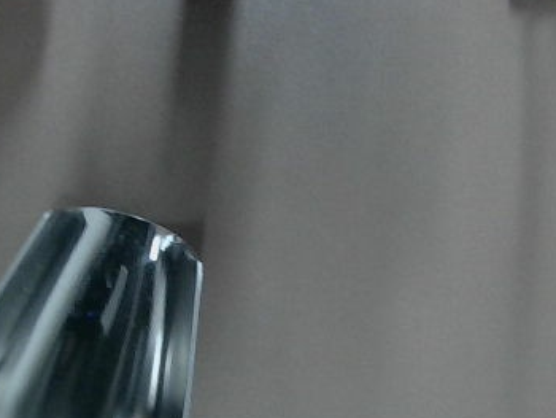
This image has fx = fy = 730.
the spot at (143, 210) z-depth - 33 centimeters
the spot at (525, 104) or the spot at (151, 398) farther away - The spot at (525, 104)
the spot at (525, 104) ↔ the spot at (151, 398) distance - 22 centimeters
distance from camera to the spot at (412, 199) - 34 centimeters
